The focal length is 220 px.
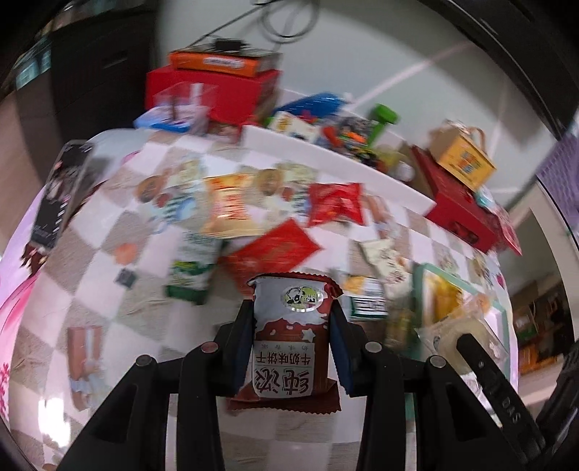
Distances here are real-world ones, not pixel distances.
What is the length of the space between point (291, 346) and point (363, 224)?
21.8 cm

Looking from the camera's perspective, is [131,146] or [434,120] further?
[434,120]

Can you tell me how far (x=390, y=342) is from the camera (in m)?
0.211

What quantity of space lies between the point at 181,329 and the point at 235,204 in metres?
0.142

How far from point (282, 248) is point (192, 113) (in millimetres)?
377

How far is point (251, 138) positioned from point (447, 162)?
0.556m

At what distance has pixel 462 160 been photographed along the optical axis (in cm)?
47.4

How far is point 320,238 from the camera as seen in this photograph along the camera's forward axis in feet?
0.975

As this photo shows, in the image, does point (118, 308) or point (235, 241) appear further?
point (235, 241)

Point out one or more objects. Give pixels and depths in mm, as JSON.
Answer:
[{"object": "checkered tabletop", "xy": [144, 232], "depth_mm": 228}, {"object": "brown-and-white biscuit packet", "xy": [289, 337], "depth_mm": 102}]

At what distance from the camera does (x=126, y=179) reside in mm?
249

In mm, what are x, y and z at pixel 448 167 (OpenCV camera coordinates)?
(479, -246, 508)

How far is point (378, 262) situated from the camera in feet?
0.944

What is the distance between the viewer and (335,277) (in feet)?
0.816

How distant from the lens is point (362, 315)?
224 millimetres

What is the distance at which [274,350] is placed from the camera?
0.331 ft

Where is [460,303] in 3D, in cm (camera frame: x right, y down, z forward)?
(24.7, 7.8, 24.3)

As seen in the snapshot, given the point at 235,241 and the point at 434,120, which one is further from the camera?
the point at 434,120
